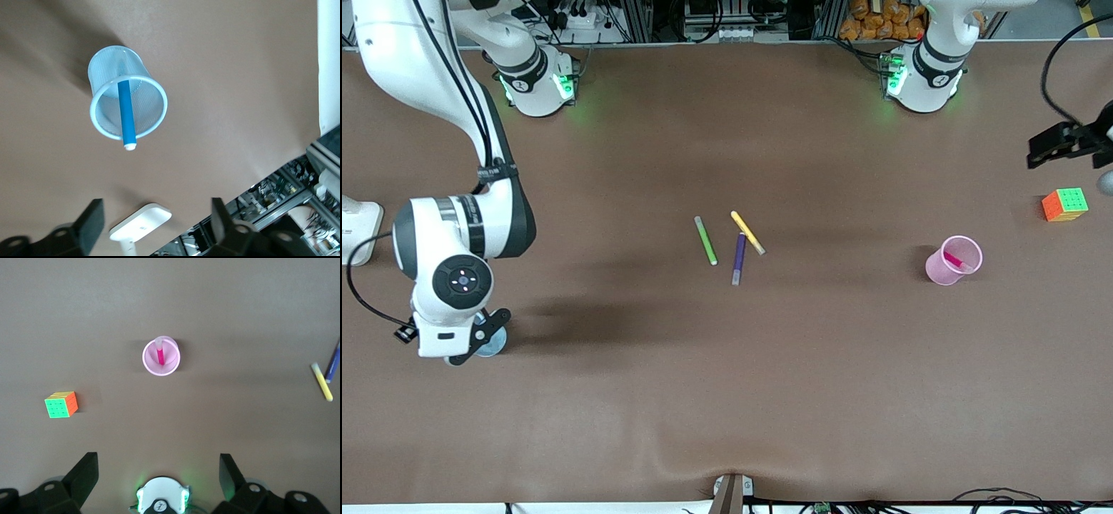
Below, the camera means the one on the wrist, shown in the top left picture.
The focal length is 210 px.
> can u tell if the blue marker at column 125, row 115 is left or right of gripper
Left
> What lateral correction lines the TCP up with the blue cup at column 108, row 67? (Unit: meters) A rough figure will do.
Left 0.06m
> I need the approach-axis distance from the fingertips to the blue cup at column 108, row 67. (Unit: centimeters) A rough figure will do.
9cm
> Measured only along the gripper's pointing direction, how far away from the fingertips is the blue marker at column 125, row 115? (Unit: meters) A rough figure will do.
0.09m
